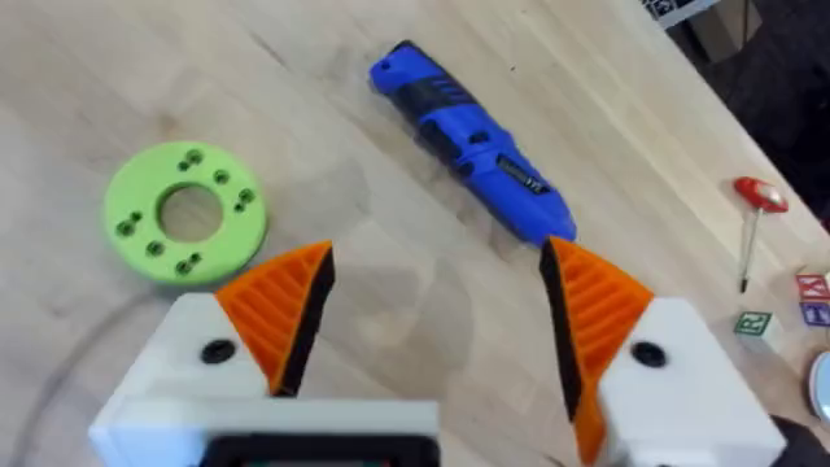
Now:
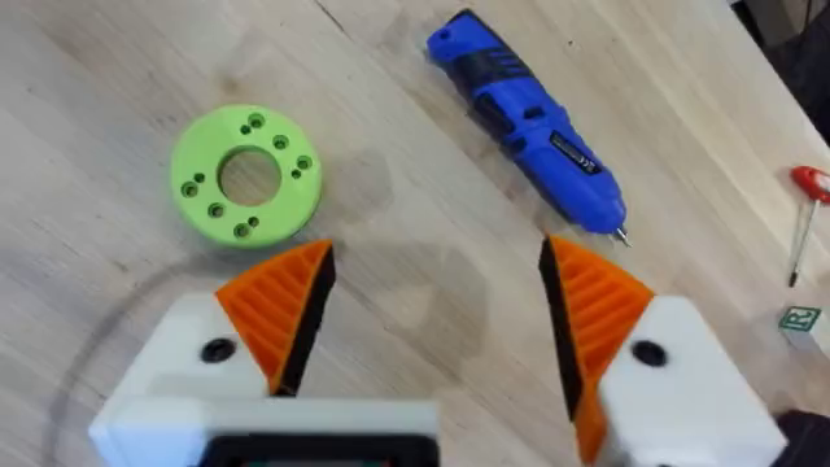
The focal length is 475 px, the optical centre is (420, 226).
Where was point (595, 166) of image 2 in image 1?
[543, 187]
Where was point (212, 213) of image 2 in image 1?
[151, 251]
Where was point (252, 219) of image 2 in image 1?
[194, 256]
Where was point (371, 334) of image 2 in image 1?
[325, 367]
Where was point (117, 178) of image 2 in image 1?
[49, 221]
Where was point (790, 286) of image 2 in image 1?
[741, 292]
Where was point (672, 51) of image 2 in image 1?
[612, 72]
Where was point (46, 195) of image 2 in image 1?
out of view
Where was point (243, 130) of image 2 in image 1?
[181, 166]
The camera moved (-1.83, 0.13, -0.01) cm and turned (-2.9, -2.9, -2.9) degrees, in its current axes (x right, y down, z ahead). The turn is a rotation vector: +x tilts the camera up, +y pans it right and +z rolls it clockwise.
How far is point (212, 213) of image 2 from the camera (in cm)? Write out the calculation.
Match in image 1: (151, 251)
Lens distortion: small
Without the rotation = (151, 251) rotated by (2.9, 2.9, 2.9) degrees = (182, 214)
Disparity in x = 182 - 212 = -30 px
Pixels from centre = 182 - 420 = -238 px
Depth = (focal length · move right - pixels from centre · move ahead) / disparity = (475 · (-1.83) - (-238) · (-0.01)) / (-30) = (-869.25 - 2.38) / (-30) = -871.63 / (-30) = 29.1 cm
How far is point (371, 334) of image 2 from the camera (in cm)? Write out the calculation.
Match in image 1: (325, 367)
Lens distortion: small
Without the rotation = (325, 367) rotated by (2.9, 2.9, 2.9) degrees = (345, 336)
Disparity in x = 345 - 371 = -26 px
Pixels from centre = 345 - 420 = -75 px
Depth = (focal length · move right - pixels from centre · move ahead) / disparity = (475 · (-1.83) - (-75) · (-0.01)) / (-26) = (-869.25 - 0.75) / (-26) = -870 / (-26) = 33.5 cm
